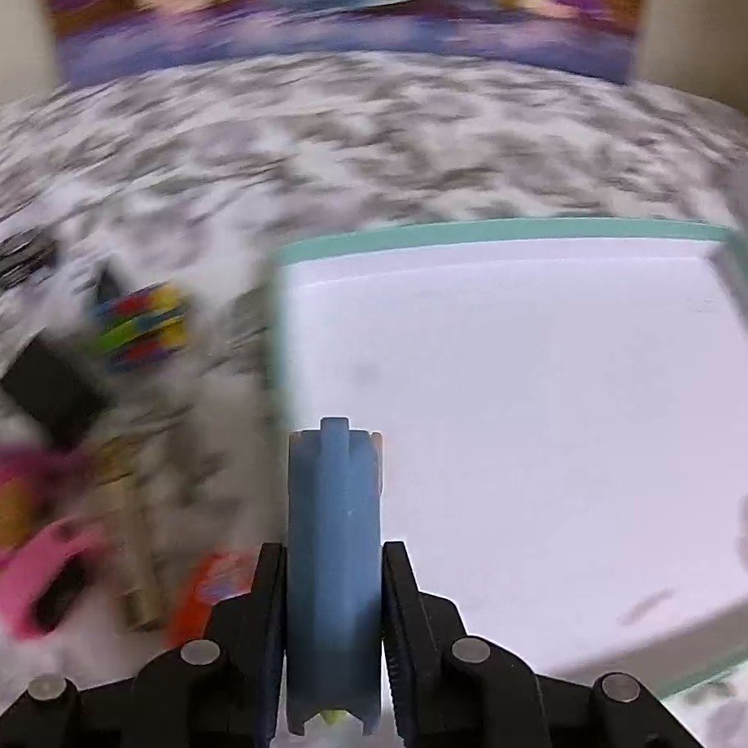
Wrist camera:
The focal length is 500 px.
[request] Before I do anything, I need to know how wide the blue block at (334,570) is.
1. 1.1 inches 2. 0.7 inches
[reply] 2.
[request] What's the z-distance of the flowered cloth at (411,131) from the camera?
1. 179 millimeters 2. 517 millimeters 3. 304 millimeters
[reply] 3.
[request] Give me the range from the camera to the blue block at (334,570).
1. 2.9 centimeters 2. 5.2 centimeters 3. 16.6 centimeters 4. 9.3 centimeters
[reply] 4.
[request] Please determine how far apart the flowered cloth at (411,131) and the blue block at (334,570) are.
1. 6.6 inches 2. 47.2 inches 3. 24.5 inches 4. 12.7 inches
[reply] 4.
